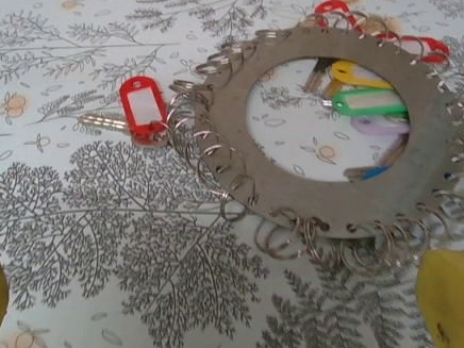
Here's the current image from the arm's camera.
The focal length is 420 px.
[request] Determine the left-right offset of the red-tagged key at (144, 104) from the fingertips. (Unit: centimetres) Format: JSON Positive means left.
[reply] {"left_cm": 3.6}
[request] What forward distance along the gripper's pointing direction separates the fingertips from the red-tagged key at (144, 104)? (Unit: centimetres) Format: JSON
[reply] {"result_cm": 14.6}
